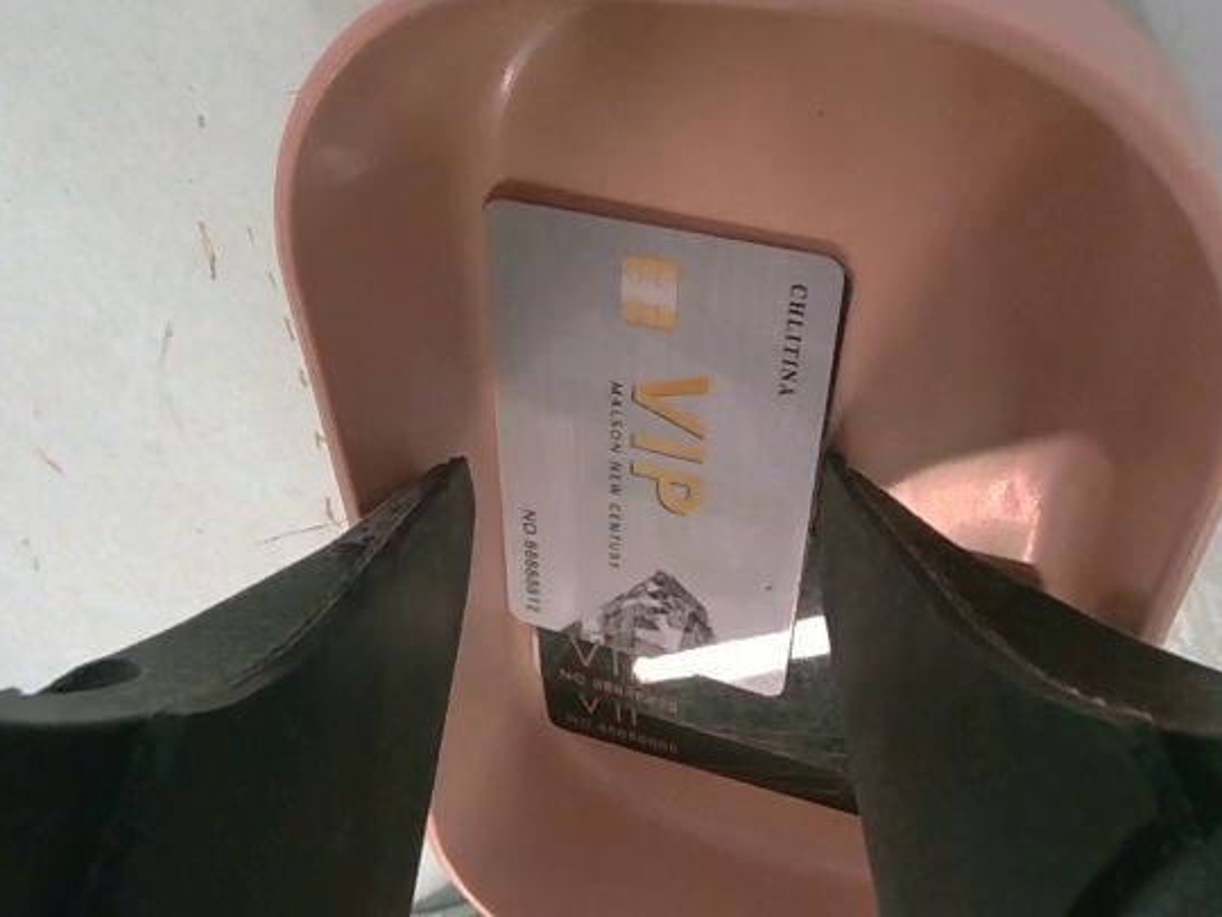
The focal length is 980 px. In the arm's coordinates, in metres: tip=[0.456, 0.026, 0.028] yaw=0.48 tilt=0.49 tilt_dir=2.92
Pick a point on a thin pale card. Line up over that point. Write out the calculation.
Thin pale card: pixel (661, 327)
Spot straight below the gripper: (662, 454)
Offset right in the picture ≈ -0.001 m
Offset up in the picture ≈ 0.023 m
Picture right, in the arm's axes = (cos(yaw), sin(yaw)) = (cos(0.48), sin(0.48)) = (0.887, 0.462)
Picture up, in the arm's axes = (-sin(yaw), cos(yaw)) = (-0.462, 0.887)
Move = offset right × picture right + offset up × picture up = -0.001 × (0.887, 0.462) + 0.023 × (-0.462, 0.887) = (-0.012, 0.020) m
Target = tip + move = (0.456, 0.026) + (-0.012, 0.020) = (0.444, 0.046) m
Distance to move = √((-0.012)² + 0.020²) = 0.023 m
Lined up before moving (within 0.02 m)? 0.023 ≥ 0.02, so no
